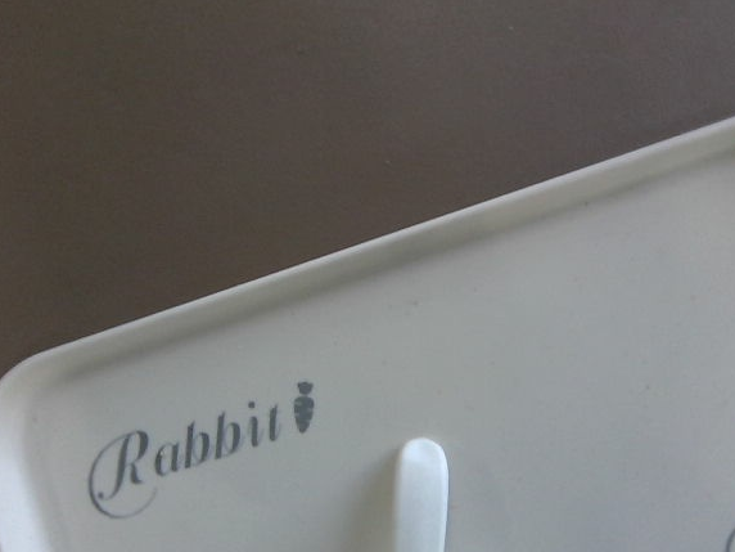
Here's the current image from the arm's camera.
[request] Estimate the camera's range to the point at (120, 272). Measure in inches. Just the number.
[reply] 8.5
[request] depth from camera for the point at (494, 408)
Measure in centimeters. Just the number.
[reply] 19.6
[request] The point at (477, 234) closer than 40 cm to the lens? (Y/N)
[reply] Y
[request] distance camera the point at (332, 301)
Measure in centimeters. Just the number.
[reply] 20.4
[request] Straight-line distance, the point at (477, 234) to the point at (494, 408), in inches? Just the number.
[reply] 2.3
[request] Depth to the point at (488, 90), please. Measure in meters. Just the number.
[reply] 0.203
